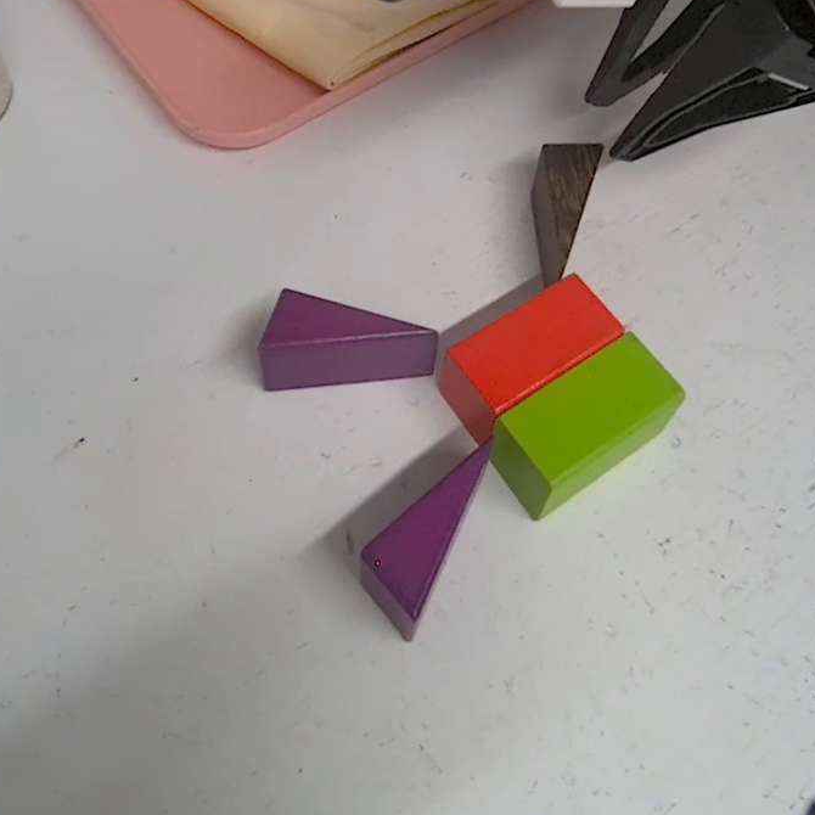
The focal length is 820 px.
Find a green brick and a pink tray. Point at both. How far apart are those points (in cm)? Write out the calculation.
Green brick: at (614, 400), depth ≈ 27.9 cm
Pink tray: at (234, 96), depth ≈ 37.9 cm
Gap across the image ≈ 19.6 cm
Depth gap = 37.9 − 27.9 = 10.0 cm
Total distance = √(gap across the image² + depth gap²) = √(19.6² + 10.0²) = 22.0 cm
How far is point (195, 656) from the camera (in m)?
0.264
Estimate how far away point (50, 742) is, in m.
0.251
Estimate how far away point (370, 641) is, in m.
0.268
